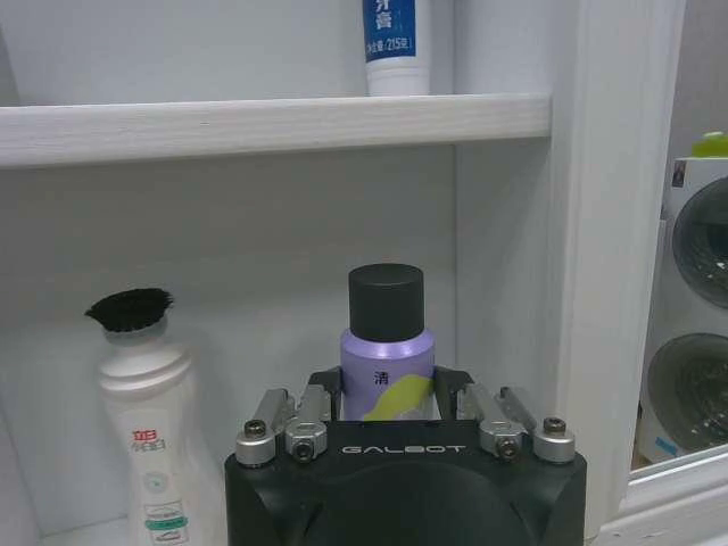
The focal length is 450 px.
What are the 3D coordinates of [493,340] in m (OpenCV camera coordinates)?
(0.071, 0.034, 0.253)

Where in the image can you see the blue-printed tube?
(398,44)

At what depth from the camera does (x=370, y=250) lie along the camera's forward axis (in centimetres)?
27.6

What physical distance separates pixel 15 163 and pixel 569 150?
7.57 inches

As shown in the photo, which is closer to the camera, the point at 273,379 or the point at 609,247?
the point at 609,247

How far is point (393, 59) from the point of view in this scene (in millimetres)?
220

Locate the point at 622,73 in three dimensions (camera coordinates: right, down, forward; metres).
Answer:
(0.096, -0.077, 0.166)

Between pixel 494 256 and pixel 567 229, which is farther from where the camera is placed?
pixel 494 256

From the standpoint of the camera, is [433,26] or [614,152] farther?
[433,26]

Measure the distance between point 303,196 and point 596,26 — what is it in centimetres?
15.9

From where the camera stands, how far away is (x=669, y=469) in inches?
9.56

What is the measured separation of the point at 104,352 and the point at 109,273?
0.045m

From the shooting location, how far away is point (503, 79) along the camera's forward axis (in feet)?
0.687

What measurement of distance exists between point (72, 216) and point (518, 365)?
0.783 ft

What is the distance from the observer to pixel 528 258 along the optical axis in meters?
0.211

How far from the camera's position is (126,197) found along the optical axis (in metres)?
0.231

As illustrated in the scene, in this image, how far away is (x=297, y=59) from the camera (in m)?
0.233

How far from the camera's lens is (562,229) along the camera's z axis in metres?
0.184
